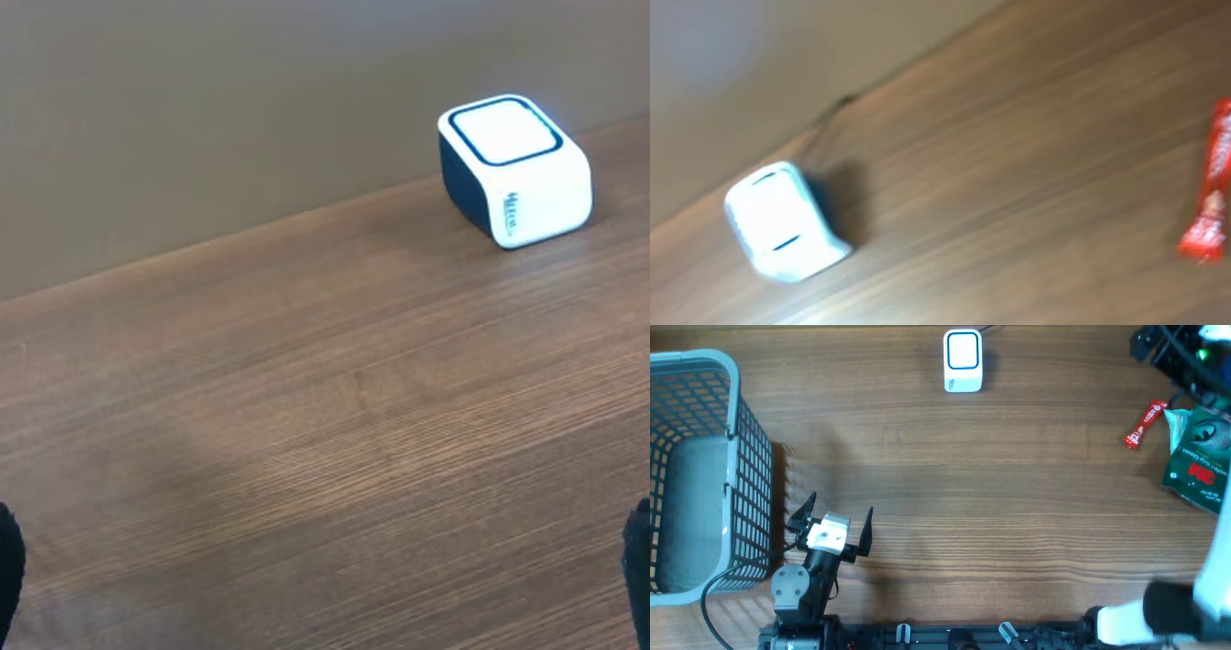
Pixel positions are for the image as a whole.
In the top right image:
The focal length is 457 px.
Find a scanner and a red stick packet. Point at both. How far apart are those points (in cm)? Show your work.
Scanner: pixel (785, 220), depth ≈ 51.9 cm
Red stick packet: pixel (1217, 175), depth ≈ 40.4 cm
Offset in the image plane ≈ 42.5 cm
Depth offset = 51.9 − 40.4 = 11.5 cm
Straight-line distance = √(offset in the image plane² + depth offset²) = √(42.5² + 11.5²) = 44.0 cm
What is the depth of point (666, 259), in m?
0.689
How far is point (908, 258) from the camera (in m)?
0.526
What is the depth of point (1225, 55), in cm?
43.8
